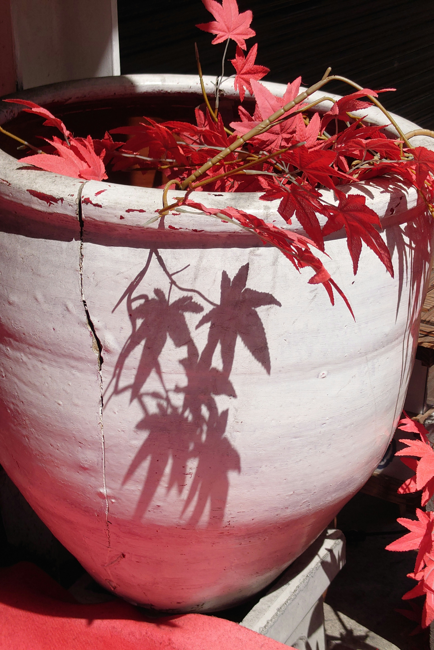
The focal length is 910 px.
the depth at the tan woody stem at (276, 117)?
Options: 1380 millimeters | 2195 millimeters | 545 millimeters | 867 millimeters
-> 867 millimeters
